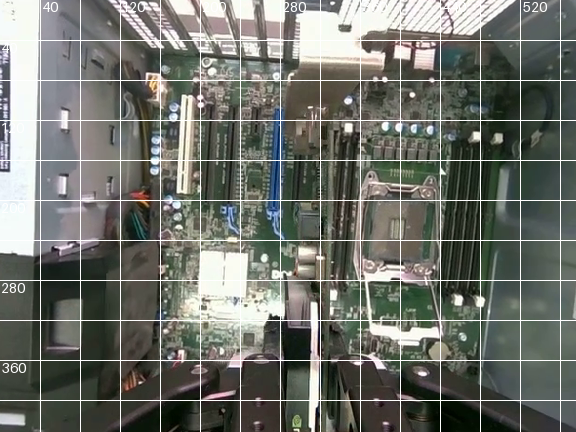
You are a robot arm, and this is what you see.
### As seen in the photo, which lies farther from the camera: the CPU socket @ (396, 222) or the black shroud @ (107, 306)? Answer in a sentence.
It would be the CPU socket.

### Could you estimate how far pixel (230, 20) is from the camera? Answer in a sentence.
I'd estimate 10.1 in.

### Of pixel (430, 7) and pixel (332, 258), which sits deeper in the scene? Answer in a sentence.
Pixel (332, 258) is further away.

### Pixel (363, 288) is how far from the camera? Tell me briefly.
Roughly 13.5 in from the viewpoint.

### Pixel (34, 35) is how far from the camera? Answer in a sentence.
That's 7.3 in.

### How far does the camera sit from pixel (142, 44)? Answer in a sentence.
I'd estimate 12.0 in.

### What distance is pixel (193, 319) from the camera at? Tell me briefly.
13.6 in, roughly.

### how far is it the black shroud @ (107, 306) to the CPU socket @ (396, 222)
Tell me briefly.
Straight line: 9.7 in.

